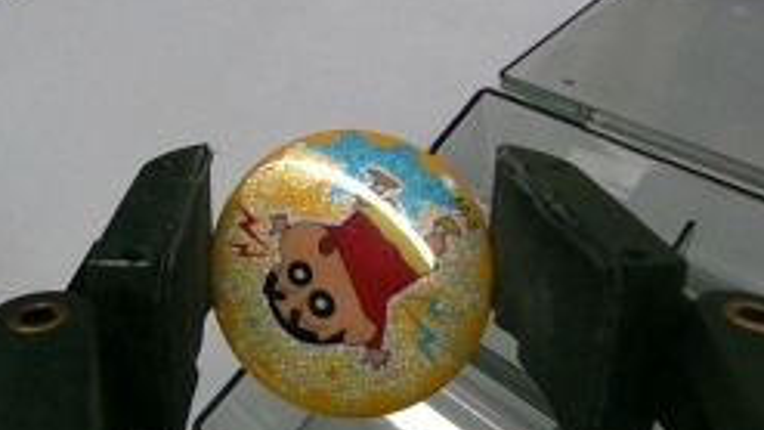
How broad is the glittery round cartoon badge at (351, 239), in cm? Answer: 3.8 centimetres
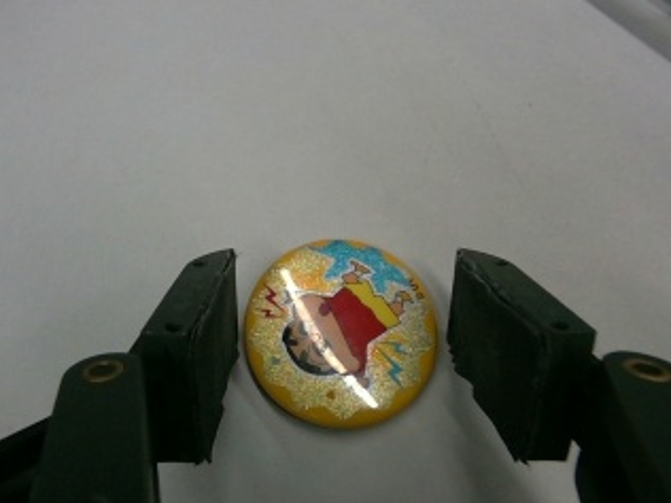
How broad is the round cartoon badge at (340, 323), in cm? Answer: 4.3 centimetres
